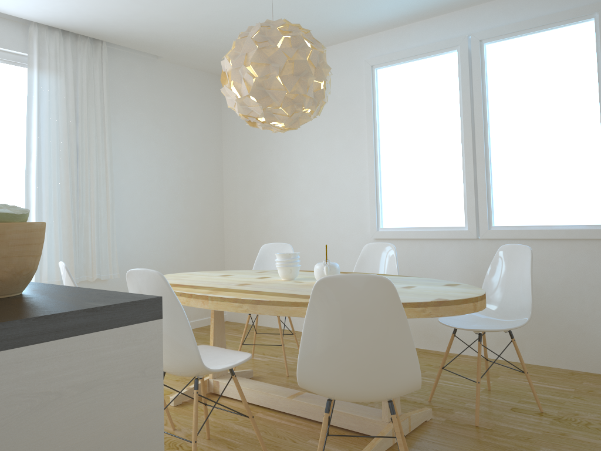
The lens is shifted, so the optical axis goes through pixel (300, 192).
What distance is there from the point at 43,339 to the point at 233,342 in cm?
404

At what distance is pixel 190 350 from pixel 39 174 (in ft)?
8.99

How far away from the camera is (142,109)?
4974 mm

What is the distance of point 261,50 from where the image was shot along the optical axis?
272cm

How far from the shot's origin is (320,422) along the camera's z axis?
2767 mm

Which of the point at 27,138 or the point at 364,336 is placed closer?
the point at 364,336

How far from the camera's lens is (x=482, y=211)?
3.92 meters

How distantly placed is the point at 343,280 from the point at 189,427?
5.24ft

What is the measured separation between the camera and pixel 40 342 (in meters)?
0.77

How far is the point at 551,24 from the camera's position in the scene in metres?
3.66

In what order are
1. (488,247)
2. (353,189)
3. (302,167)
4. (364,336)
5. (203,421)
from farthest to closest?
(302,167)
(353,189)
(488,247)
(203,421)
(364,336)

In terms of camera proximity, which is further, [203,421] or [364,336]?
[203,421]

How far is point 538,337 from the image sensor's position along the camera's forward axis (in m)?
3.70

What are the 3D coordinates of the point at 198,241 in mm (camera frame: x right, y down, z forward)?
(-1063, 505, 5425)

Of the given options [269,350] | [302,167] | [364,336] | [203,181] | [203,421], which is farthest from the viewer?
[203,181]

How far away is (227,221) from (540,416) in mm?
3693

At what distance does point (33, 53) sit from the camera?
4.15 m

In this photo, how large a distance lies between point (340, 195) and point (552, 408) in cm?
245

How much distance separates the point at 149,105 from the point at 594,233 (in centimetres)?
393

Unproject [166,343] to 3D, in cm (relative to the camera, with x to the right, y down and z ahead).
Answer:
(-55, 62, 212)

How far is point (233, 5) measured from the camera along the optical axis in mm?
3908

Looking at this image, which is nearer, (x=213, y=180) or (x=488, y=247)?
(x=488, y=247)

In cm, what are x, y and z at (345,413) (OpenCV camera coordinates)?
(23, 112, 265)
